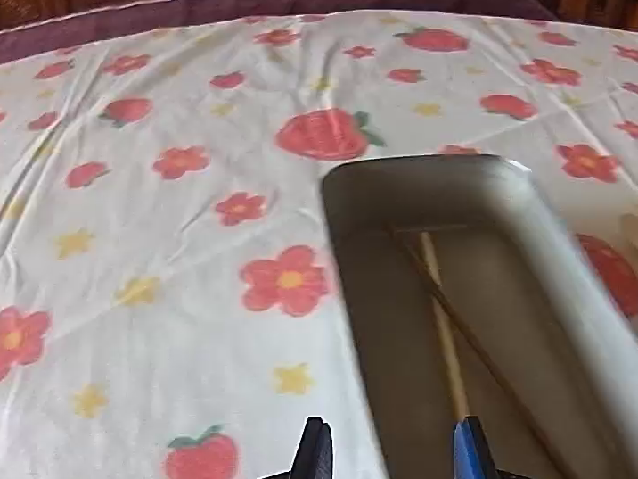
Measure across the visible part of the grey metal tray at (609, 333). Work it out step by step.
Actual span: about 12.8 cm
Edge pixels: (356, 360), (612, 302)
Span in pixels = sqrt((612 - 356)^2 + (360 - 302)^2) = 262 px
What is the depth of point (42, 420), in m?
0.231
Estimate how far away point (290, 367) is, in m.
0.268
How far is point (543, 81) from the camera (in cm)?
52.2
